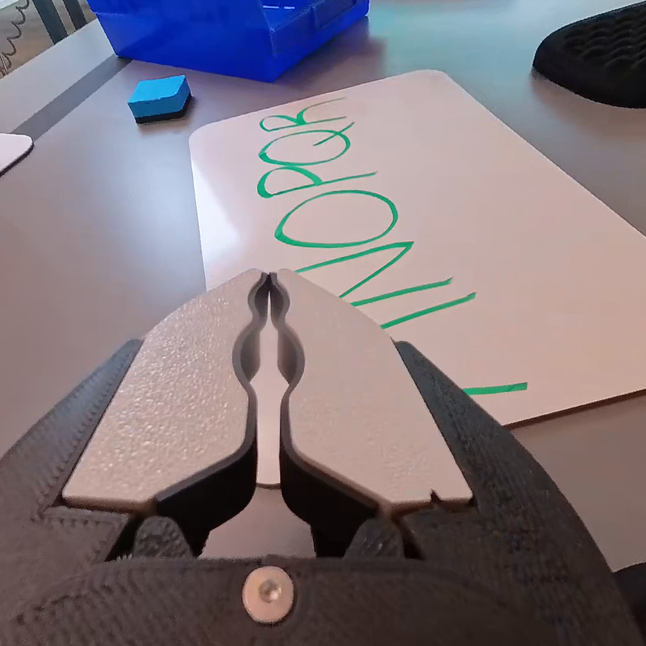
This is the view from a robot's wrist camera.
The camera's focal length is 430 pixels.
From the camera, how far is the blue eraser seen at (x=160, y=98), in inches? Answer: 14.5
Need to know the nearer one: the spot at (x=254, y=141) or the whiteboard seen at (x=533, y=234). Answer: whiteboard seen at (x=533, y=234)
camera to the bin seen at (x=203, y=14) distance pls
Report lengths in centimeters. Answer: 38.3
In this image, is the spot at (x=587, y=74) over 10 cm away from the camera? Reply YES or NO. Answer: YES
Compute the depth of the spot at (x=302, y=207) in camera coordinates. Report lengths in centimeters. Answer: 28.2
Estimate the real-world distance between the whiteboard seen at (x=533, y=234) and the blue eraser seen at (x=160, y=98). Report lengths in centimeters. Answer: 33.2
